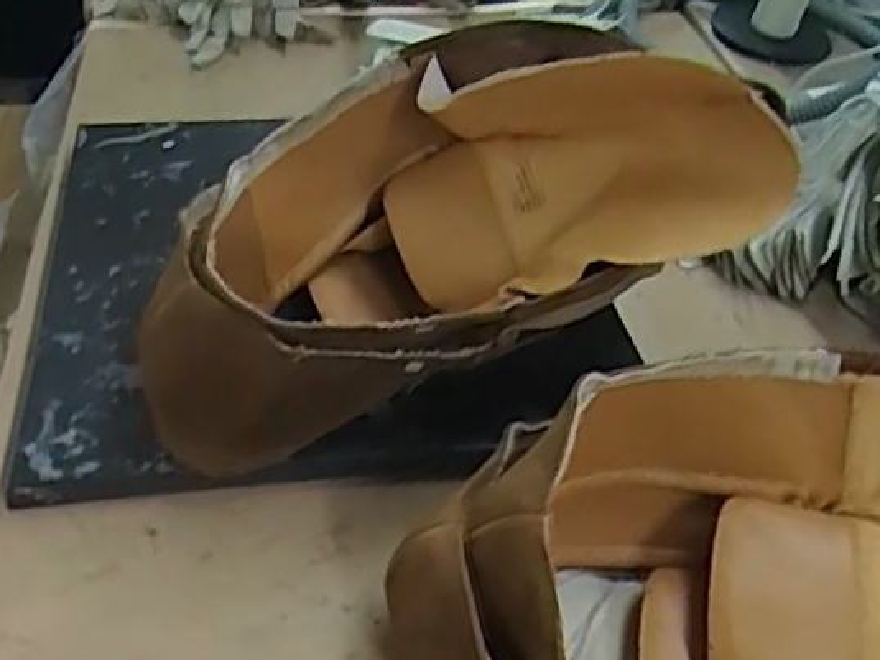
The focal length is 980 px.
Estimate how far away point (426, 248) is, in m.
0.38
